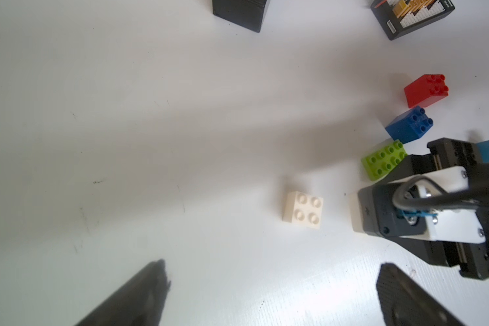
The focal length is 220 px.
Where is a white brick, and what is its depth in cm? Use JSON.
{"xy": [303, 210], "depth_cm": 22.7}
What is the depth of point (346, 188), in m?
0.283
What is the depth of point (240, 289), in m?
0.234
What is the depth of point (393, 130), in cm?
30.0
